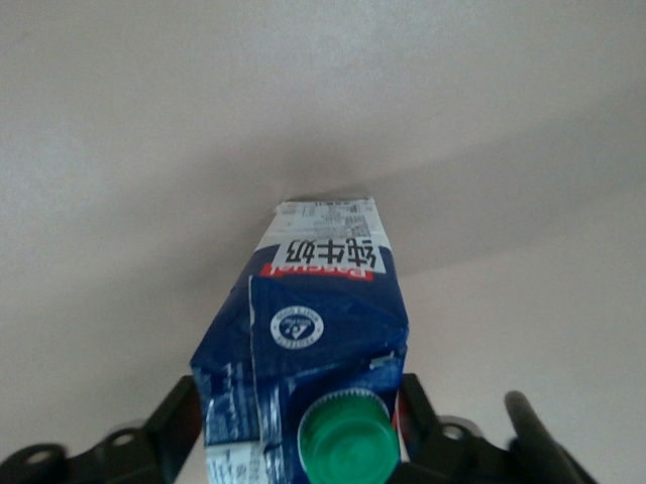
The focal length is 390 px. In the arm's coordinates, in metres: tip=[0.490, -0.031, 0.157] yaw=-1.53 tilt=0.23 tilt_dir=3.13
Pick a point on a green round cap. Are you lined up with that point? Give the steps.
Green round cap: pixel (348, 444)
Where the gripper would land: (299, 385)
Error right in the image: about 0.019 m
Error up in the image: about 0.014 m, ignoring height (the point only appears below the landing spot because of the viewpoint)
Image right, in the arm's axes = (cos(yaw), sin(yaw)) = (cos(-1.53), sin(-1.53)) = (0.041, -0.999)
Image up, in the arm's axes = (-sin(yaw), cos(yaw)) = (0.999, 0.041)
Move = error right * image right + error up * image up = 0.019 * (0.041, -0.999) + 0.014 * (0.999, 0.041) = (0.015, -0.018) m
New position = tip + move = (0.490, -0.031) + (0.015, -0.018) = (0.505, -0.049) m
Distance to move = sqrt(0.015^2 + (-0.018)^2) = 0.023 m
Lined up (within 0.02 m)? 0.023 >= 0.02, so no
